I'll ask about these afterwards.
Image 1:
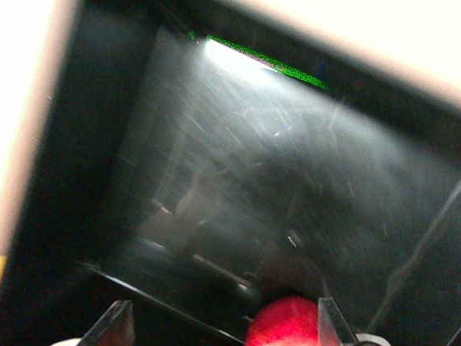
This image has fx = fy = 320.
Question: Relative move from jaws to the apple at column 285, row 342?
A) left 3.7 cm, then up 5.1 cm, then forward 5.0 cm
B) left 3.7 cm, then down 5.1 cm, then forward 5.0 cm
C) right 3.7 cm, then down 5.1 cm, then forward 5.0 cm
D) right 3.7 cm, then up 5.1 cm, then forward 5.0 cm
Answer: C

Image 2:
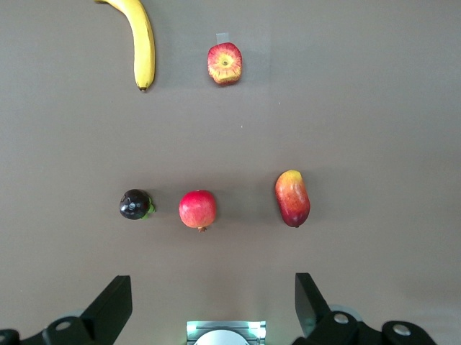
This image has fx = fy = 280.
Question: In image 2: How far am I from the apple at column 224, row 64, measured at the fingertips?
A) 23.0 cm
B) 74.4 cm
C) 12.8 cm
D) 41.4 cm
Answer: D

